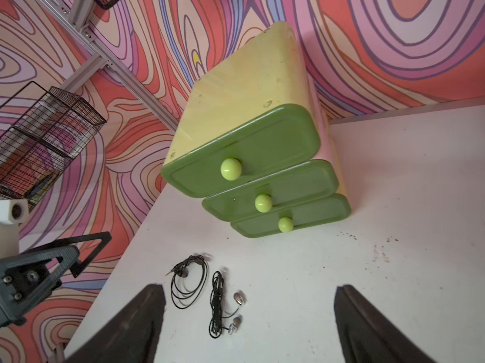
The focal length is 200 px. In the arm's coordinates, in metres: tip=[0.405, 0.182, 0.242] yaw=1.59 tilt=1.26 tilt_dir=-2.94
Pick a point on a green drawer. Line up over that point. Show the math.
Green drawer: pixel (328, 209)
Going straight down, the gripper lands at: (353, 351)
Offset right in the picture ≈ 0.022 m (measured parallel to the ground, though from here the point appears left of the landing spot)
Offset up in the picture ≈ 0.152 m
Picture right, in the arm's axes = (cos(yaw), sin(yaw)) = (cos(1.59), sin(1.59)) = (-0.019, 1.000)
Picture up, in the arm's axes = (-sin(yaw), cos(yaw)) = (-1.000, -0.019)
Move = offset right · picture right + offset up · picture up = 0.022 · (-0.019, 1.000) + 0.152 · (-1.000, -0.019) = (-0.152, 0.019) m
New position = tip + move = (0.405, 0.182) + (-0.152, 0.019) = (0.253, 0.201) m
Distance to move = √((-0.152)² + 0.019²) = 0.153 m
Lined up before the move (within 0.02 m)? 0.153 ≥ 0.02, so no
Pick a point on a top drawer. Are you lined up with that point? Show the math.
Top drawer: pixel (247, 120)
Going straight down, the gripper lands at: (353, 351)
Offset right in the picture ≈ -0.010 m
Offset up in the picture ≈ 0.154 m
Picture right, in the arm's axes = (cos(yaw), sin(yaw)) = (cos(1.59), sin(1.59)) = (-0.019, 1.000)
Picture up, in the arm's axes = (-sin(yaw), cos(yaw)) = (-1.000, -0.019)
Move = offset right · picture right + offset up · picture up = -0.010 · (-0.019, 1.000) + 0.154 · (-1.000, -0.019) = (-0.154, -0.013) m
New position = tip + move = (0.405, 0.182) + (-0.154, -0.013) = (0.251, 0.169) m
Distance to move = √((-0.154)² + (-0.013)²) = 0.155 m
Lined up (within 0.02 m)? 0.155 ≥ 0.02, so no
